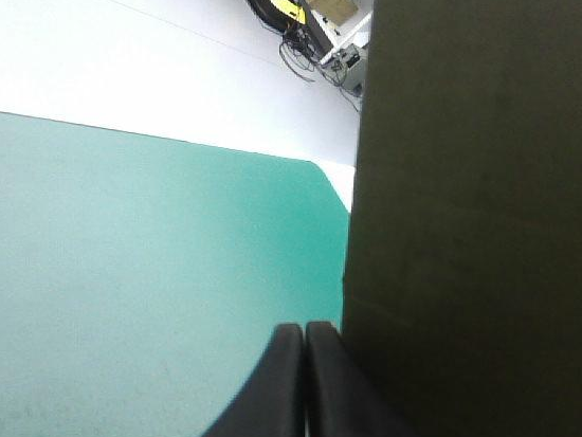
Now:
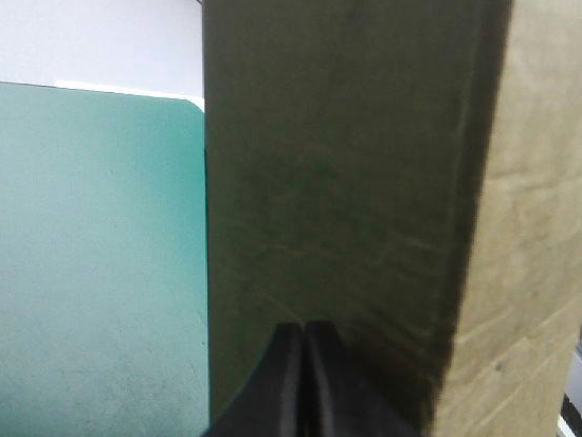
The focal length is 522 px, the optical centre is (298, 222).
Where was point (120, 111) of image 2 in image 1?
[262, 172]
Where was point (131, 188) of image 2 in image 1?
[274, 245]
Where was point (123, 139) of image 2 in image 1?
[266, 198]
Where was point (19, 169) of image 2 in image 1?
[189, 222]
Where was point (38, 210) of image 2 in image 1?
[204, 260]
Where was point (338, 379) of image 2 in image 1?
on the gripper
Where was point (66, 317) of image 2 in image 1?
[228, 367]
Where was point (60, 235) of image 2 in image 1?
[222, 286]
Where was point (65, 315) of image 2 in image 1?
[227, 365]
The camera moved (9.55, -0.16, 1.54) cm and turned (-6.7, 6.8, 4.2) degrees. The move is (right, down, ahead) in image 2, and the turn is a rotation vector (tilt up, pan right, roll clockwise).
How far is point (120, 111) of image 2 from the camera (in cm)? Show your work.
In image 1: (262, 172)
Lens distortion: small
With the camera's turn undone = (262, 172) rotated by (6.7, -6.8, -4.2) degrees = (192, 113)
Disparity in x = 192 − 120 = 72 px
Pixels from centre = 192 − 298 = -106 px
Depth = (focal length × move right − pixels from centre × move ahead) / disparity = (522 × 9.55 − (-106) × 1.54) / 72 = (4985.1 − (-163.24)) / 72 = 5148.34 / 72 = 71.5 cm
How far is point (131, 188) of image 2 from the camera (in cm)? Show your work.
In image 1: (274, 245)
Lens distortion: small
With the camera's turn undone = (274, 245) rotated by (6.7, -6.8, -4.2) degrees = (211, 188)
Disparity in x = 211 − 131 = 80 px
Pixels from centre = 211 − 298 = -87 px
Depth = (focal length × move right − pixels from centre × move ahead) / disparity = (522 × 9.55 − (-87) × 1.54) / 80 = (4985.1 − (-133.98)) / 80 = 5119.08 / 80 = 64.0 cm
